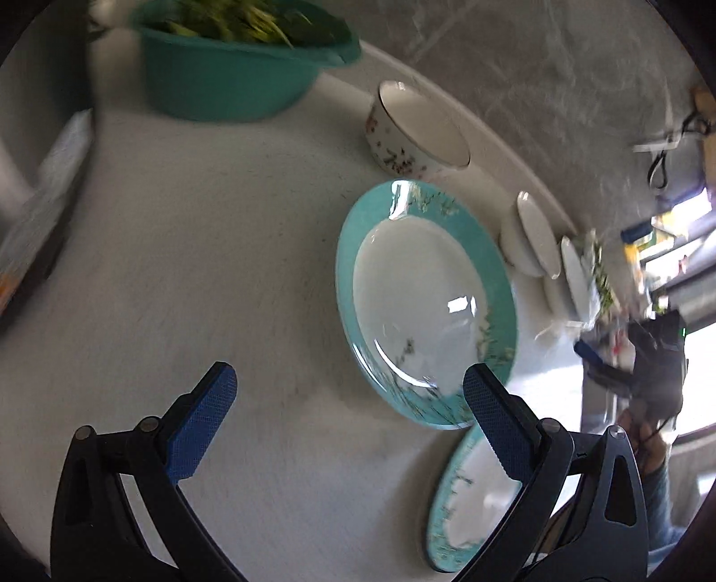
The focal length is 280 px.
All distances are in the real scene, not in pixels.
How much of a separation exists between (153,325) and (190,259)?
5.6 cm

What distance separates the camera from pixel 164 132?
0.190 m

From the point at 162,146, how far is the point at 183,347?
0.181 m

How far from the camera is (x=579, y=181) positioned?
41.8 centimetres

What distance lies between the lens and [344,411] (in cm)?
20.5

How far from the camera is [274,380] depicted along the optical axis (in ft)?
0.615

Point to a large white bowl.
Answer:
(571,278)

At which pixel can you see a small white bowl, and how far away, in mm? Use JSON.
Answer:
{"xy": [530, 242], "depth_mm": 314}

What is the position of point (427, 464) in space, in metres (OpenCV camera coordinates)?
(0.075, 0.170, 0.226)

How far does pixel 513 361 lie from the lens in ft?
0.875

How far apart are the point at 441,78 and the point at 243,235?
0.390m

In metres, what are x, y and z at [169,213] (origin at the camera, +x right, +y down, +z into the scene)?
(-0.142, -0.060, 0.180)

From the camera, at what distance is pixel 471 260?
0.321m

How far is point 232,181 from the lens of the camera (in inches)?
8.40

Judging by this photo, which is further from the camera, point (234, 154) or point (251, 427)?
point (234, 154)

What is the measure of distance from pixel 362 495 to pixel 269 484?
0.263 ft

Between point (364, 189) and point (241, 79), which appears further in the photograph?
point (364, 189)

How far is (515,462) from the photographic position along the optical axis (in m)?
0.062

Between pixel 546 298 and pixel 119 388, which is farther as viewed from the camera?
pixel 546 298

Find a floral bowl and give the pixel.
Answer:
(412, 132)
